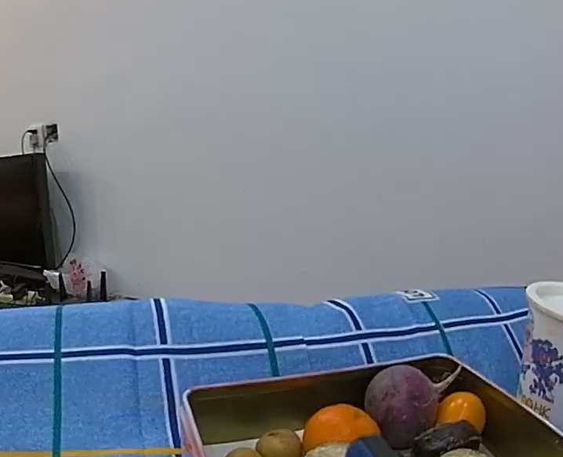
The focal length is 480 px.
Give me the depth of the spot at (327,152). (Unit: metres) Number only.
1.296
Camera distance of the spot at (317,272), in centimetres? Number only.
135.4
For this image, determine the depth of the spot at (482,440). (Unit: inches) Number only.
11.3
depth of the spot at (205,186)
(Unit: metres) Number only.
1.450
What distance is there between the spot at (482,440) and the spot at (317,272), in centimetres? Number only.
106.8
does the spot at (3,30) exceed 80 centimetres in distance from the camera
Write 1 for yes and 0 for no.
1
